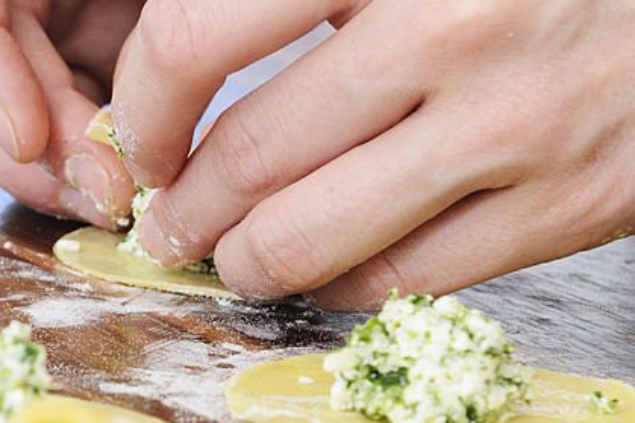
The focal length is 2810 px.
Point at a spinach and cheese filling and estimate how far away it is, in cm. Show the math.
Position in the image: (429, 367)
Edge pixels: (325, 358), (528, 376)
Span in the image = sqrt((528 - 325)^2 + (376 - 358)^2) = 204 px
True span ≈ 3.5 cm
Depth = focal length * true span / span in the image = 2810 * 3.5 / 204 = 48.2 cm
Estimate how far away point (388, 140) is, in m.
0.499
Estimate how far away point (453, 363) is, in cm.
47.3
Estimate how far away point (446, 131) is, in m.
0.495
